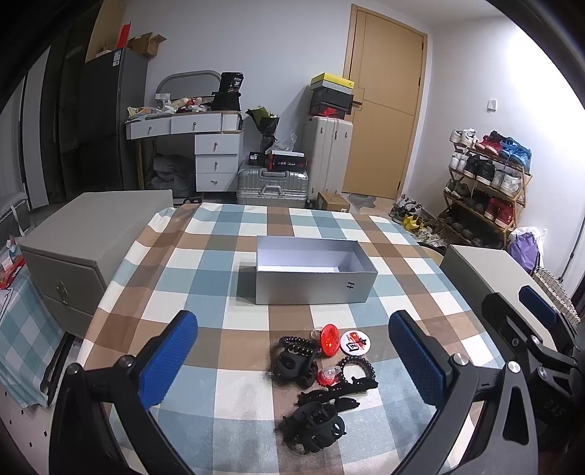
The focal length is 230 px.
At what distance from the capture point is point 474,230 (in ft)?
3.958

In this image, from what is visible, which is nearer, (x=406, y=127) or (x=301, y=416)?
(x=301, y=416)

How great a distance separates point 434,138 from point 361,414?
243.8cm

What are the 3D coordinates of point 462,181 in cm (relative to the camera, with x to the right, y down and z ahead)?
(133.4, -53.9, 134.0)

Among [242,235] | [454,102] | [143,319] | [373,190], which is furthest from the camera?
[373,190]

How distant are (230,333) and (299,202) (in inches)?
52.33

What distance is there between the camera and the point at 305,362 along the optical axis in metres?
0.225

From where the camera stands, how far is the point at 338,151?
5.064ft

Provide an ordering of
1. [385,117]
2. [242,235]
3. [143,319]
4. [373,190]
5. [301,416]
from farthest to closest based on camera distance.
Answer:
[373,190]
[385,117]
[242,235]
[143,319]
[301,416]

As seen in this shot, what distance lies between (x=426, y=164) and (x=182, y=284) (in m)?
2.439

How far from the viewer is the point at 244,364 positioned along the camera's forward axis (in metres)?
0.240

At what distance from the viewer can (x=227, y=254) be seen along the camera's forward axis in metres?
0.426

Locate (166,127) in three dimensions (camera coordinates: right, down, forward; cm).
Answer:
(-92.4, -89.8, 128.1)

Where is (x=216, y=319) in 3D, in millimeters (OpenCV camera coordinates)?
(-107, 97, 291)

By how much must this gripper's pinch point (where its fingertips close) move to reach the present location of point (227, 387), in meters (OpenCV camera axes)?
(-0.073, 0.120, 0.080)

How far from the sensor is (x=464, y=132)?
1.099 meters

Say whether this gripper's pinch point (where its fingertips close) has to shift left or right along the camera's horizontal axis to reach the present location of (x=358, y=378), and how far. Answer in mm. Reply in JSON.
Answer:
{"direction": "right", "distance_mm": 81}

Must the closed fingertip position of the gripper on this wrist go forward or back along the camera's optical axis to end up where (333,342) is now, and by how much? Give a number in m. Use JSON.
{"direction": "forward", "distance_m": 0.136}

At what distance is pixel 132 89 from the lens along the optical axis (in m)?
1.162

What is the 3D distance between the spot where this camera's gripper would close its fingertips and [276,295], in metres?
0.193

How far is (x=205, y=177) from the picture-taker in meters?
1.573

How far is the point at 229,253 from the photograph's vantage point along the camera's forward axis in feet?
1.407

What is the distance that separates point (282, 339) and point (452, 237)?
1.667 m

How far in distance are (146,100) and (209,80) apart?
0.660m

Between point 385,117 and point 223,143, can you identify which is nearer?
point 223,143

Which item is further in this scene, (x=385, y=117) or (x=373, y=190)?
(x=373, y=190)

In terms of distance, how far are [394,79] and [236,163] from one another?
180.0 centimetres
